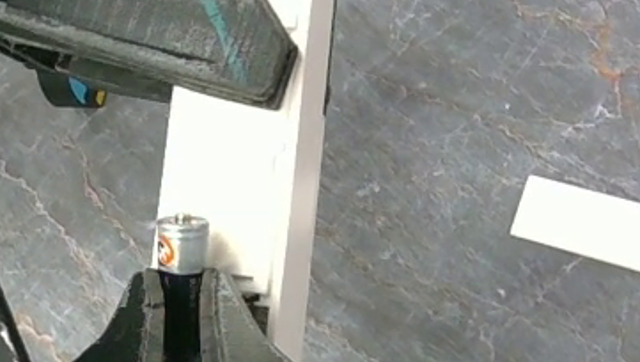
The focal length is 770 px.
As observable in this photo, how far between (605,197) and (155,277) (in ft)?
0.838

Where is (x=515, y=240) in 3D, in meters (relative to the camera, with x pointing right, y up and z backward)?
(0.081, -0.025, -0.342)

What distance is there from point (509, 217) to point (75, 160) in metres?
0.216

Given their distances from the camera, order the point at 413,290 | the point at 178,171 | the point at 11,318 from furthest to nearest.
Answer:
the point at 11,318 > the point at 413,290 > the point at 178,171

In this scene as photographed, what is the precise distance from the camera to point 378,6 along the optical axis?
0.403 m

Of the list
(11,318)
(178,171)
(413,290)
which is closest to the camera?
(178,171)

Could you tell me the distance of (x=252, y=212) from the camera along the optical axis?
15.3cm

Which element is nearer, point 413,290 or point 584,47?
point 413,290

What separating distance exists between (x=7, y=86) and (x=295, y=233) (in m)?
0.325

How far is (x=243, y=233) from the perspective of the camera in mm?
152

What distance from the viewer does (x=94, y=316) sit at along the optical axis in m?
0.354

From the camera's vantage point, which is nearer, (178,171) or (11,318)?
(178,171)

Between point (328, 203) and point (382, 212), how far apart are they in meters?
0.025

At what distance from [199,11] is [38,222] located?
261 mm

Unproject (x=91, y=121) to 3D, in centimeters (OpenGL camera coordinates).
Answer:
(-12.4, 3.2, -40.1)

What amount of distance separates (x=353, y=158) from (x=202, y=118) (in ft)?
0.702

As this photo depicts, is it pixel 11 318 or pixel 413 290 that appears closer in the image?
pixel 413 290

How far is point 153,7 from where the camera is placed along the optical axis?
15.7 cm

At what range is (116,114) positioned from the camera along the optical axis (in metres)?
0.400

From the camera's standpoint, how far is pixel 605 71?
370 mm

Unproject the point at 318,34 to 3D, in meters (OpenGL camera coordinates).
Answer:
(-0.001, 0.031, -0.163)

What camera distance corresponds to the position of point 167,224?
142 mm

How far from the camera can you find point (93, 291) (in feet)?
1.177
